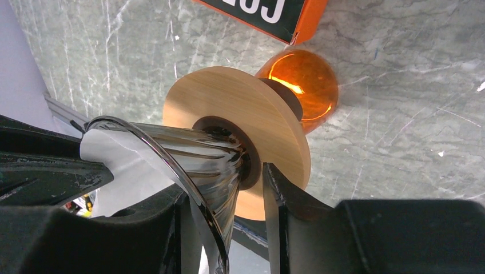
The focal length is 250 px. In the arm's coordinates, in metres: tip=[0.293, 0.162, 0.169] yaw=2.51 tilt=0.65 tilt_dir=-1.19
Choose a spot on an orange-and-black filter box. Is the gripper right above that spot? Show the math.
Orange-and-black filter box: pixel (283, 18)
Going straight down, the gripper lands at: (237, 166)
Error right in the image: about -0.026 m, after correcting for the viewing angle (in raw pixels, the point is right of the landing spot)
Error up in the image: about 0.071 m
Image right, in the arm's axes = (cos(yaw), sin(yaw)) = (cos(2.51), sin(2.51)) = (-0.807, 0.590)
Image up, in the arm's axes = (-sin(yaw), cos(yaw)) = (-0.590, -0.807)
Move = error right * image right + error up * image up = -0.026 * (-0.807, 0.590) + 0.071 * (-0.590, -0.807) = (-0.021, -0.073) m
New position = tip + move = (0.293, 0.162) + (-0.021, -0.073) = (0.272, 0.089) m
Length of the move = sqrt((-0.021)^2 + (-0.073)^2) = 0.076 m
Lined up (within 0.02 m)? 0.076 >= 0.02, so no
